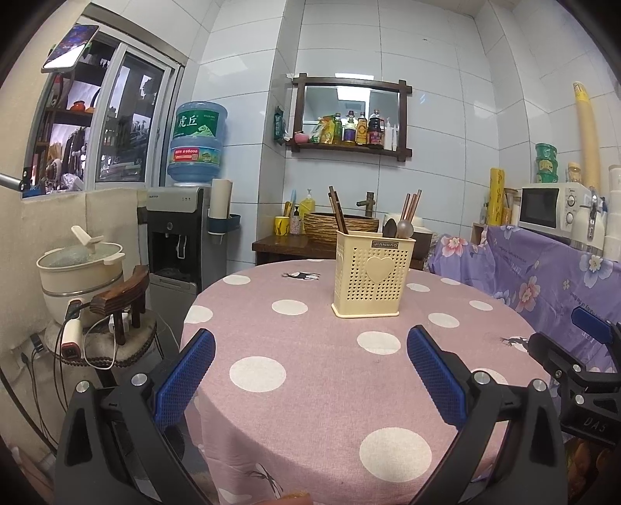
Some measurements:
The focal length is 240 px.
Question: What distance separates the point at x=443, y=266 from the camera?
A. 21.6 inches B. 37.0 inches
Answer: B

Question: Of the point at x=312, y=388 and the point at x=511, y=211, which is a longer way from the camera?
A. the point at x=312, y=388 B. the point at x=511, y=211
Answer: B

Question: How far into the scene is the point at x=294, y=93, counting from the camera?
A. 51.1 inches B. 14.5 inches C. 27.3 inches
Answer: A

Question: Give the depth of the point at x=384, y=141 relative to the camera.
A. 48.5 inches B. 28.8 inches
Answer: A

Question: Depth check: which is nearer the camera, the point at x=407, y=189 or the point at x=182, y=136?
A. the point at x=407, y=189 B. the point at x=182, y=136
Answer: B

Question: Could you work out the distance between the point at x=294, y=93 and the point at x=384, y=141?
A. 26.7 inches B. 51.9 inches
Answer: A

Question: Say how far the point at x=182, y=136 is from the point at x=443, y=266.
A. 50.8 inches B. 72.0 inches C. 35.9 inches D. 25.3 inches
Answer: A

